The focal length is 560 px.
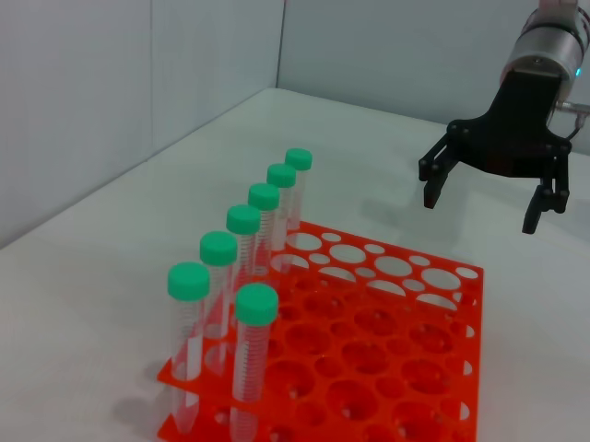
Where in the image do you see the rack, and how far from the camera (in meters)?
(460, 275), 0.416 meters

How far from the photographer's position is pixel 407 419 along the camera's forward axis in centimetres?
31.2

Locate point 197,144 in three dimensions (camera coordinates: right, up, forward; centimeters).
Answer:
(-11.5, 10.1, 71.2)

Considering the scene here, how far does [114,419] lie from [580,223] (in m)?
0.55

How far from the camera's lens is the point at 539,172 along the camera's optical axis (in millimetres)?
448

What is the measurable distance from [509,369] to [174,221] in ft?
1.05

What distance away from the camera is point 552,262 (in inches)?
22.28

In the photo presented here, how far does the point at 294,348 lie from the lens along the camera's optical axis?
0.34 metres

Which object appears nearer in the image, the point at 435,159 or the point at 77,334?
the point at 77,334

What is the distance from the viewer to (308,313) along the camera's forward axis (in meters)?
0.37

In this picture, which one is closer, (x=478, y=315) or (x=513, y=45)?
(x=478, y=315)

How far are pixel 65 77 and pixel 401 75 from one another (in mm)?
562

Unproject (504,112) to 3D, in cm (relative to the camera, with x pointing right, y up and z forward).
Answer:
(17.4, 8.9, 45.5)

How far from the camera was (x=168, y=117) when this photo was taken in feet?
2.20

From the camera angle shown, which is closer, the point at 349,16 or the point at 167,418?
the point at 167,418

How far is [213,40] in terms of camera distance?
72.1 cm

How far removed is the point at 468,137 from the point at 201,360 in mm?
281

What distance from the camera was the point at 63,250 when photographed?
0.48 m
